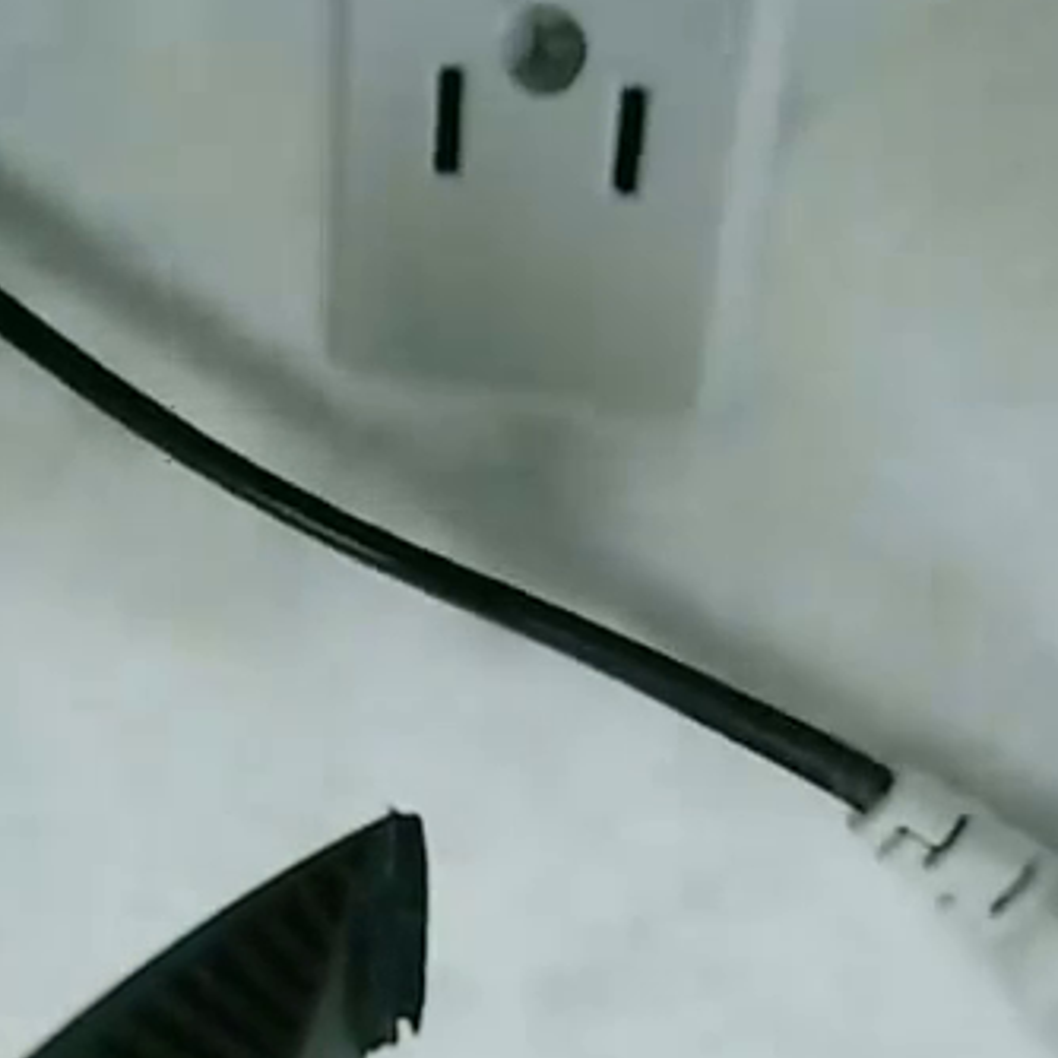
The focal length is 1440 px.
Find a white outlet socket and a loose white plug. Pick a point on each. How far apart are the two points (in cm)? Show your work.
White outlet socket: at (540, 140), depth ~ 11.6 cm
Loose white plug: at (977, 856), depth ~ 14.2 cm
Gap across the image ~ 7.6 cm
Depth gap = 14.2 - 11.6 = 2.6 cm
Distance = sqrt(gap across the image**2 + depth gap**2) = sqrt(7.6**2 + 2.6**2) = 8.0 cm
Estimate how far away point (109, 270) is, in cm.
12.5
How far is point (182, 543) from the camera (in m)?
0.137
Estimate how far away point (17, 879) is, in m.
0.159
